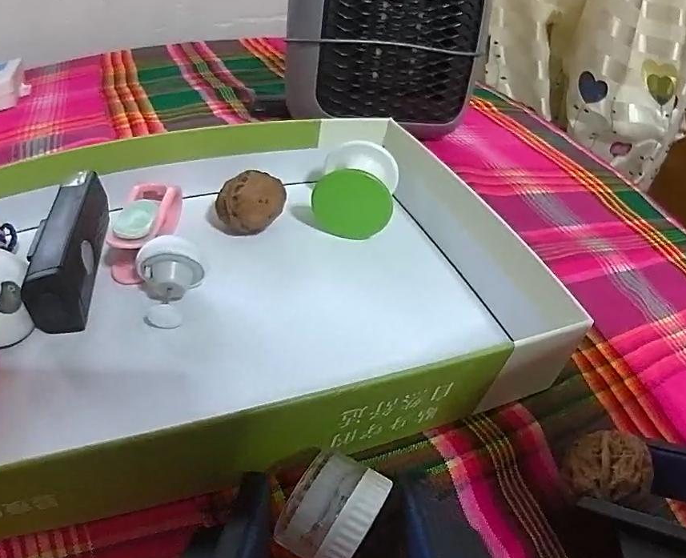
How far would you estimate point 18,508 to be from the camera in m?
0.09

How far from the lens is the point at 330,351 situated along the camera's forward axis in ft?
0.53

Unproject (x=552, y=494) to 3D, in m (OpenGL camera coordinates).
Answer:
(0.066, -0.064, -0.133)

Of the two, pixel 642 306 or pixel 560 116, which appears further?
pixel 560 116

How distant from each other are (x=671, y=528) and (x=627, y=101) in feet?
2.43

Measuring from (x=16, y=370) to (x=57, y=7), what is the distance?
472 mm

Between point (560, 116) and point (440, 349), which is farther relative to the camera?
point (560, 116)

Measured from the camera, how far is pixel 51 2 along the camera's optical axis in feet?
1.32

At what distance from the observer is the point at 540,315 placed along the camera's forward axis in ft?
0.53

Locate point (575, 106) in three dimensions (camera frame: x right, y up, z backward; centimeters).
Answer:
(34.8, 27.4, -66.0)

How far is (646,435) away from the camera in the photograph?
15.4 cm

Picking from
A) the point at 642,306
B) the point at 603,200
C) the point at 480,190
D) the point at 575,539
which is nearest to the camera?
the point at 575,539

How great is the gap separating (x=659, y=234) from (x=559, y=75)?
1.580 feet

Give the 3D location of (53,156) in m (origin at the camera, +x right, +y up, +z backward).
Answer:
(-0.118, 0.055, -0.175)

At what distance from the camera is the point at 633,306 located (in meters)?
0.21

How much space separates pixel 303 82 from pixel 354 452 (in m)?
0.21

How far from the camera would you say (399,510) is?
0.12 meters

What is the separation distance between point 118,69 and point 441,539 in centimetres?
43.6

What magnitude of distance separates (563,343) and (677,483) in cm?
6.1

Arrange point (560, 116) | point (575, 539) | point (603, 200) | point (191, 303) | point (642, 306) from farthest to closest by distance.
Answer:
point (560, 116)
point (603, 200)
point (642, 306)
point (191, 303)
point (575, 539)

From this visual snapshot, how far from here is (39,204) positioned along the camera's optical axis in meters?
0.18

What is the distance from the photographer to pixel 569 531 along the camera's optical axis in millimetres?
117

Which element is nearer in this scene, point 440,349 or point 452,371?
point 452,371
